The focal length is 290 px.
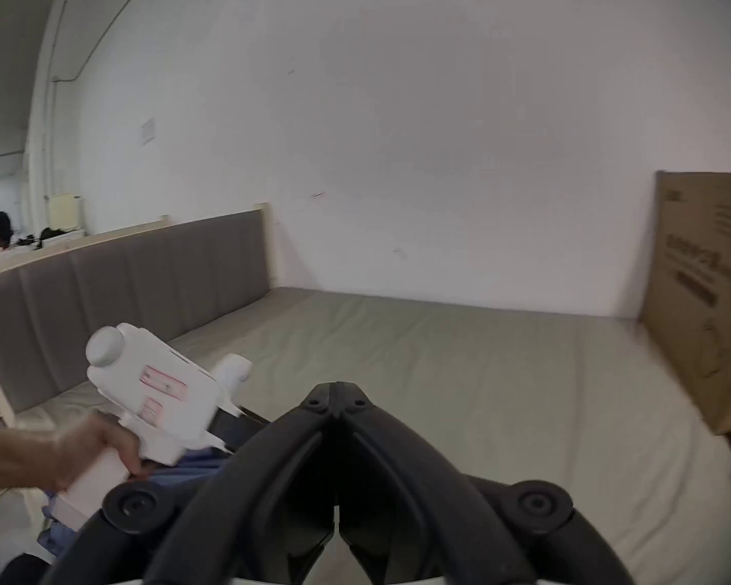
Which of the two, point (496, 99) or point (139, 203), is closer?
point (496, 99)

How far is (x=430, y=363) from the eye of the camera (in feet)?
2.192

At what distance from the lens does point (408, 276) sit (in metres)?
1.047

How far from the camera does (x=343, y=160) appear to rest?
3.245 feet

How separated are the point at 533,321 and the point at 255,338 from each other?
2.813ft

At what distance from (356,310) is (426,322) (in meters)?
0.240

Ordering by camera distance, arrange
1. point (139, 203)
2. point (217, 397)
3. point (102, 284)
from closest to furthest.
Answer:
point (217, 397) → point (102, 284) → point (139, 203)

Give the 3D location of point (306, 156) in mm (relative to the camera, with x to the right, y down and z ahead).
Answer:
(-225, -535, 1037)

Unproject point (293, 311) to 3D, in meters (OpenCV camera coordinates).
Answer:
(-0.253, 0.069, 1.002)

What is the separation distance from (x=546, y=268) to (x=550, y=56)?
2.296 feet

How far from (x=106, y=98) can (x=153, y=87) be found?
3.863 feet

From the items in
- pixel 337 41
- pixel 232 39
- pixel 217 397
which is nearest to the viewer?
pixel 217 397

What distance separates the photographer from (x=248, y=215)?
1.069m

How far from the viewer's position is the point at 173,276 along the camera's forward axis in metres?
0.785

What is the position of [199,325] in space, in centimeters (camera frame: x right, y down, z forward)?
(-57.6, 12.5, 89.7)

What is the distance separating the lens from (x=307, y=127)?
99.4 centimetres

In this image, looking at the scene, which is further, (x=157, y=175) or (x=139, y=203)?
(x=139, y=203)

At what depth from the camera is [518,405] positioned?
50.2 centimetres

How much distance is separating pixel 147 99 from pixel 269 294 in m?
1.731

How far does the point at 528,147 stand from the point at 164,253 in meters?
1.187

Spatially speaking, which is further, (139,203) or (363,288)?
(139,203)

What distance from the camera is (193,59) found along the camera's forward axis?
1067 mm

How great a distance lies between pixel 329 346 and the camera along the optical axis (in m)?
0.768
